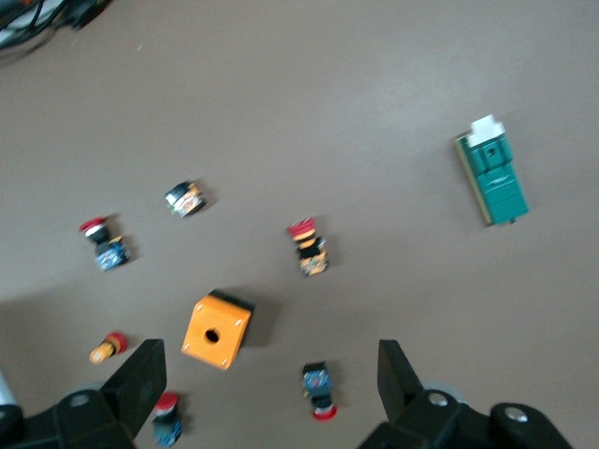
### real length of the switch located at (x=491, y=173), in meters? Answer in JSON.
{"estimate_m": 0.134}

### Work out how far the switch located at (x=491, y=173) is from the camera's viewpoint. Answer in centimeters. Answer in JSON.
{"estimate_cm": 44.4}

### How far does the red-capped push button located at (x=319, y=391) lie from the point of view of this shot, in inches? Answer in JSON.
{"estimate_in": 20.8}

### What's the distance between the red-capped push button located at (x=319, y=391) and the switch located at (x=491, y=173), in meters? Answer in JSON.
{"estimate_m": 0.380}

